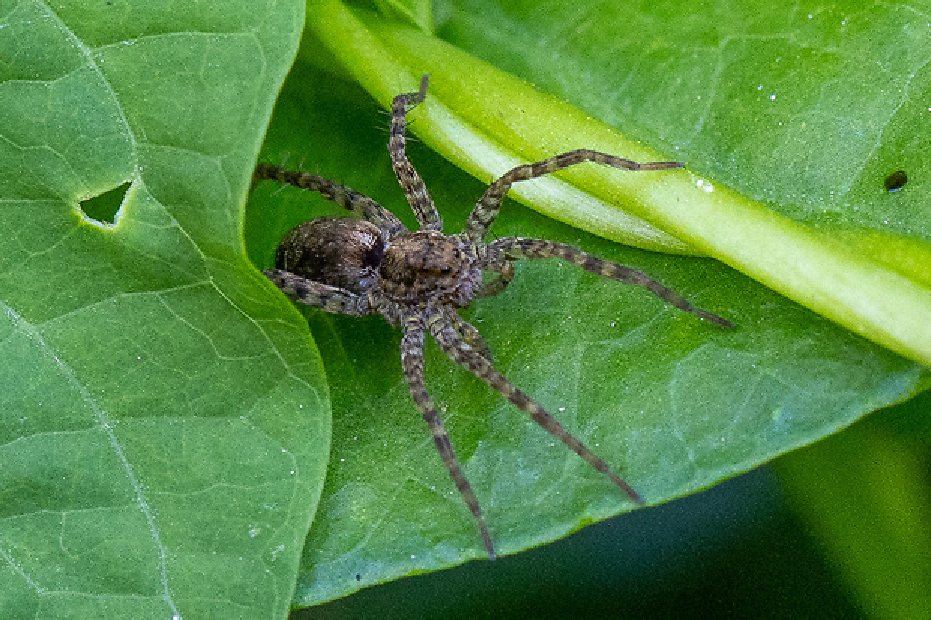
> Quick question, how long is the spider at pixel (434,278) (centimetres)? Tell me briefly.
Approximately 2.2 centimetres.
